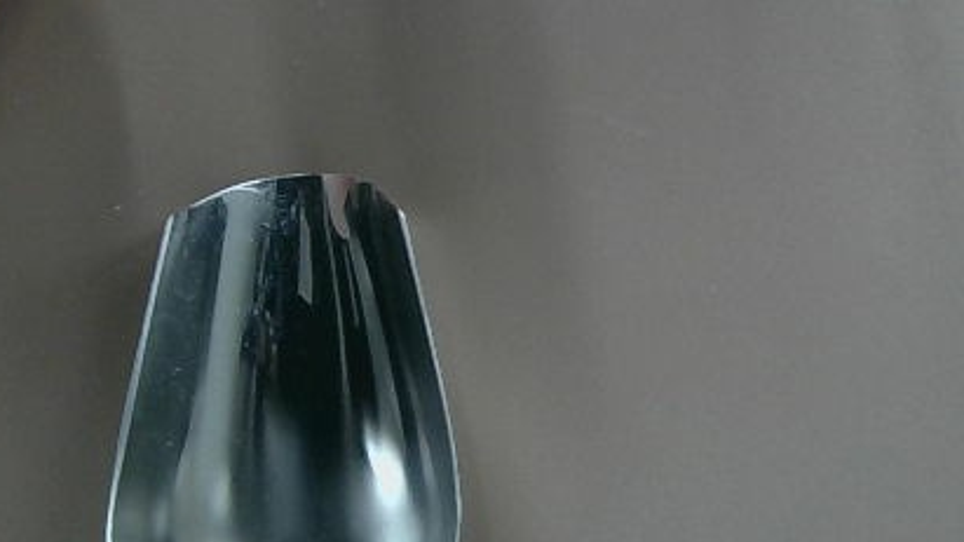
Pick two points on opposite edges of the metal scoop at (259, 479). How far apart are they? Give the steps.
Physical size ~ 9.6 cm
Opposite edges: (113, 479), (458, 479)
Size in pixels = 458 - 113 = 345 px
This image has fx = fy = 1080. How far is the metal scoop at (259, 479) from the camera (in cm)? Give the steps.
Depth = focal length * physical size / size in pixels = 1080 * 9.6 / 345 = 30.1 cm
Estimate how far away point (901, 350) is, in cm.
33.2
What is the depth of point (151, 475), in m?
0.304
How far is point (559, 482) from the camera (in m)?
0.335
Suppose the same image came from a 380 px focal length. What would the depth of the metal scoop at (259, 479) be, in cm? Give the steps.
Depth = focal length * physical size / size in pixels = 380 * 9.6 / 345 = 10.6 cm
